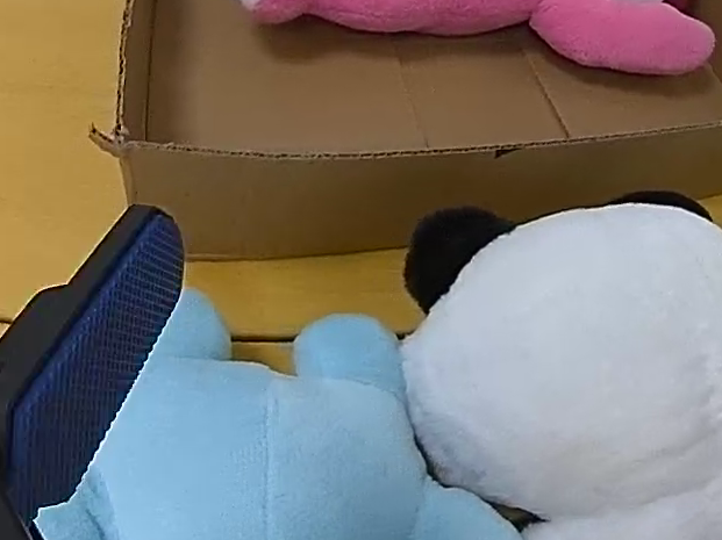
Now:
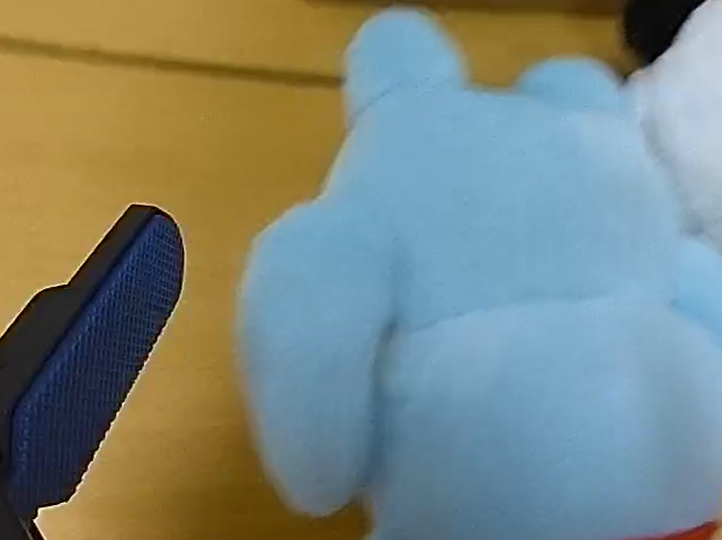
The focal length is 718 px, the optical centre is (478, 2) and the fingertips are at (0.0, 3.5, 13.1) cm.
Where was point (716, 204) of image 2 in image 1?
[475, 459]
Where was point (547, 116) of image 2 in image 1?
[260, 389]
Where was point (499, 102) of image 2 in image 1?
[229, 373]
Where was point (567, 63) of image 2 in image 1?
[340, 320]
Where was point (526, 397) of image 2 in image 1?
out of view
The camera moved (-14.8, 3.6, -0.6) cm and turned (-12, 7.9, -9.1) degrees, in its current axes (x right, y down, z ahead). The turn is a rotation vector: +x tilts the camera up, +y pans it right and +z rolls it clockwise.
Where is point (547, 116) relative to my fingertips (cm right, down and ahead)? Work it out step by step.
Match in image 1: (260, 389)
Lens distortion: too large to triangulate
Estimated depth ≈ 21.9 cm
Right of the camera = (x − centre x) × depth / focal length = (547 − 478) × 21.9 / 718 = 2.1 cm
Down from the camera = (y − centre y) × depth / focal length = (116 − 2) × 21.9 / 718 = 3.5 cm
Offset = (right, down, depth) − fingertips = (2.1, 3.5, 21.9) − (0.0, 3.5, 13.1) = (2.1, 0.0, 8.8) cm
Would closing now pinch that exact spot? no
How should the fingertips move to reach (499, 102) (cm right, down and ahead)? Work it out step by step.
Match in image 1: (229, 373)
Lens distortion: too large to triangulate
Estimated depth ≈ 21.8 cm
Right of the camera = (x − centre x) × depth / focal length = (499 − 478) × 21.8 / 718 = 0.6 cm
Down from the camera = (y − centre y) × depth / focal length = (102 − 2) × 21.8 / 718 = 3.0 cm
Offset = (right, down, depth) − fingertips = (0.6, 3.0, 21.8) − (0.0, 3.5, 13.1) = (0.6, -0.5, 8.7) cm
Would closing now pinch that exact spot? no
